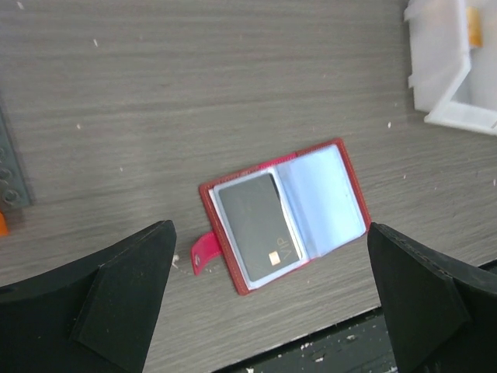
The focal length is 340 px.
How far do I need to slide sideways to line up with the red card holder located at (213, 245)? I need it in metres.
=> The sideways correction needed to align the end effector with the red card holder located at (213, 245) is 0.050 meters to the left.
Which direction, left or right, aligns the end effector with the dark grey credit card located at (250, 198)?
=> Relative to the end effector, the dark grey credit card located at (250, 198) falls on the left.
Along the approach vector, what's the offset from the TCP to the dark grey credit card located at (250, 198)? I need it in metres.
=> Along where the gripper points, the separation between its tips and the dark grey credit card located at (250, 198) is 0.104 meters.
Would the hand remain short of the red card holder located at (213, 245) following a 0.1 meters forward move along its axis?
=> no
